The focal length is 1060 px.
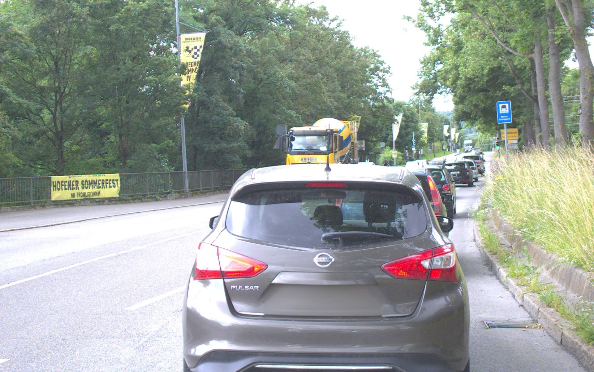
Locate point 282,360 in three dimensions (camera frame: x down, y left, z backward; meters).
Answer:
(0.98, 0.07, -5.90)

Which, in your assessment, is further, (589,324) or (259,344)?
(589,324)

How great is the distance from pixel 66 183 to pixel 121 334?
31.0m

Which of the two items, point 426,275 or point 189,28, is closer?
point 426,275

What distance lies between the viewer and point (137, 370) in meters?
7.85

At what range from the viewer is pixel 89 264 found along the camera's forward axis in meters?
16.1

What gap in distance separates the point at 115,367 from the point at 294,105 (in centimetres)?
5358

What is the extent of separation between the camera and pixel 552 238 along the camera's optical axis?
1349cm

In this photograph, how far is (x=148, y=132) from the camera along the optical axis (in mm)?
46099

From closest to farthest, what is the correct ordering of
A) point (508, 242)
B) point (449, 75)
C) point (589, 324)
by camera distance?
1. point (589, 324)
2. point (508, 242)
3. point (449, 75)

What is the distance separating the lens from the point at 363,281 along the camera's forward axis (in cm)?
599

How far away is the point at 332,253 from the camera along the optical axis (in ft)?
20.0

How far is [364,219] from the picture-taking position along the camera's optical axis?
6127mm

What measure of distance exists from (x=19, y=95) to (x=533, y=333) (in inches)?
1302

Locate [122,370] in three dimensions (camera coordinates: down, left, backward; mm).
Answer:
(1386, 1282, -7866)

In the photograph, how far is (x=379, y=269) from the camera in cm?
609

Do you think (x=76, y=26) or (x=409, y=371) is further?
(x=76, y=26)

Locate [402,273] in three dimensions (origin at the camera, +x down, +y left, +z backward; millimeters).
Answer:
(517, -615, -6054)

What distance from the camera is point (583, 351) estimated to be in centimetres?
823

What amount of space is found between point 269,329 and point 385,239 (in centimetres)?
87

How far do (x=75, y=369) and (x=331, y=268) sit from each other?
2.78 m

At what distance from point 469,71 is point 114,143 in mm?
18846

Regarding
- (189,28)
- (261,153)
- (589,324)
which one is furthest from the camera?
(261,153)
